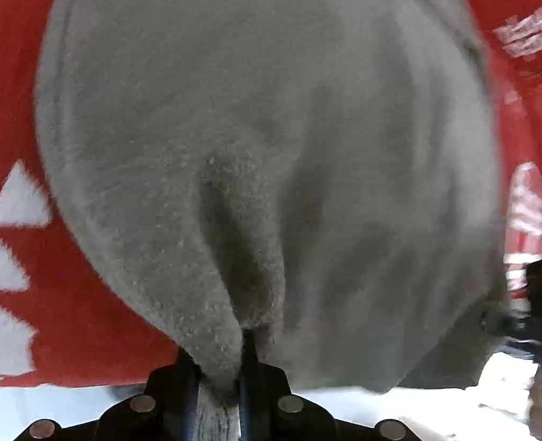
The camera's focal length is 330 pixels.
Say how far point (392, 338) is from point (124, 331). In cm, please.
15.9 cm
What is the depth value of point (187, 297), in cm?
9.1 cm
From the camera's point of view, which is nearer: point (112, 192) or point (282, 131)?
point (112, 192)
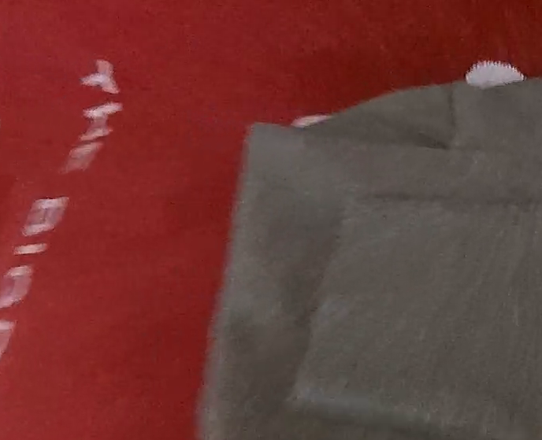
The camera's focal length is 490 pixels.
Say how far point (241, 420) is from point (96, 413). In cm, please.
8.6 cm
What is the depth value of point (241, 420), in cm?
15.8 cm
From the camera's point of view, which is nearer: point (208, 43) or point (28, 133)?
point (208, 43)
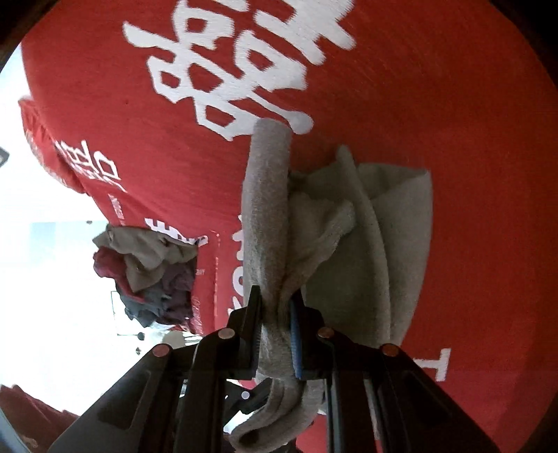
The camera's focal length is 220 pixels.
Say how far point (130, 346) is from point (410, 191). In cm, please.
426.3 cm
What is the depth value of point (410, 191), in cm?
13.8 cm
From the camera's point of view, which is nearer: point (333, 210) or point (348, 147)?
point (333, 210)
